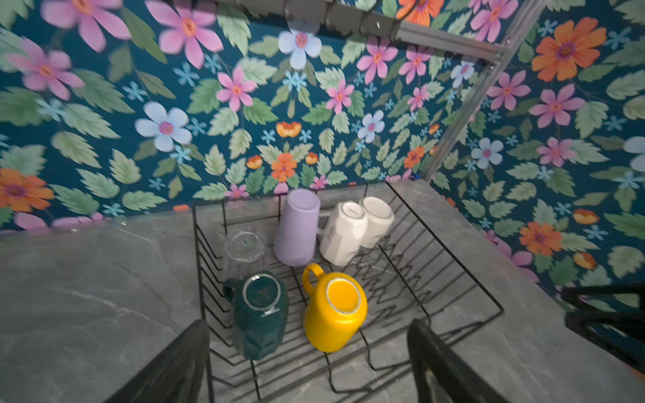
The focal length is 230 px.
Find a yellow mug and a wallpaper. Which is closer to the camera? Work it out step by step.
Yellow mug: at (337, 308), depth ≈ 30.4 cm
Wallpaper: at (543, 177), depth ≈ 58.7 cm
Depths: 30.4 < 58.7
Closer: yellow mug
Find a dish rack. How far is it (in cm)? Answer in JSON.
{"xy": [411, 274], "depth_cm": 53.6}
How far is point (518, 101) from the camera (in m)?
0.616
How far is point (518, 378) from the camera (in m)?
0.420
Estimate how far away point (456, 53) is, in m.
0.590
